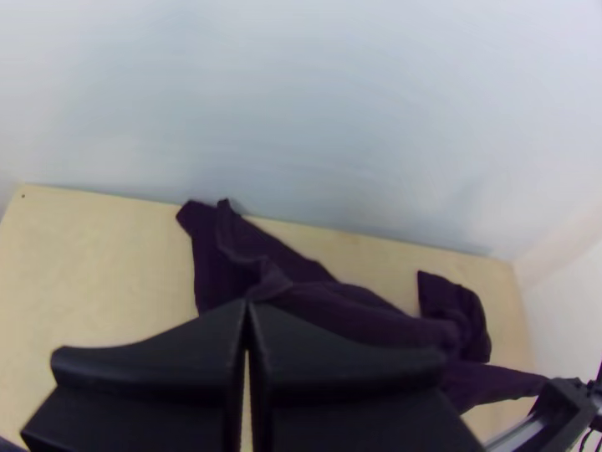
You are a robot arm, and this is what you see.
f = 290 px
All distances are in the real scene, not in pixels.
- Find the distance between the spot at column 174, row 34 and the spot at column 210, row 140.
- Around 151 mm.
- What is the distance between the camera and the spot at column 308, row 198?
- Around 471 mm.
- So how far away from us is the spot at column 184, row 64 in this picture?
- Around 255 mm.
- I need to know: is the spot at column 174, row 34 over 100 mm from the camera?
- Yes.
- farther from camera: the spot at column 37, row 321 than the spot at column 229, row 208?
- No.
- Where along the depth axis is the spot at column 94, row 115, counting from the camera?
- Around 273 mm.
